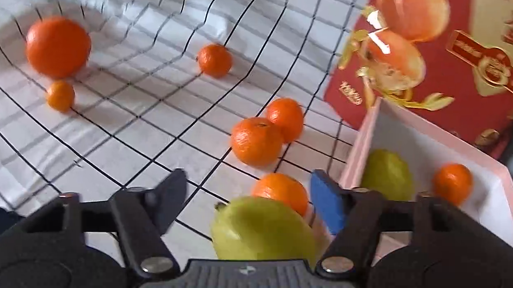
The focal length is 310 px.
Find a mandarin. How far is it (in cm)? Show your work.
Position in the image: (256, 140)
Endpoints: (231, 135), (280, 147)
Apparent span = √((280 - 231)² + (147 - 135)²) = 50 px
Actual span ≈ 4.5 cm
Distance from the camera = focal length × actual span / apparent span = 310 × 4.5 / 50 = 27.9 cm
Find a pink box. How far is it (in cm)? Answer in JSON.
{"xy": [391, 126], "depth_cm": 31.8}
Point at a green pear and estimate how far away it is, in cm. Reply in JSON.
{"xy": [254, 228], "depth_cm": 16.0}
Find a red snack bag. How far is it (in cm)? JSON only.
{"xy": [454, 34], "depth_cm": 27.0}
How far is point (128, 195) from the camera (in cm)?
8.8
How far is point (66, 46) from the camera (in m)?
0.288
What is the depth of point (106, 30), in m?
0.430
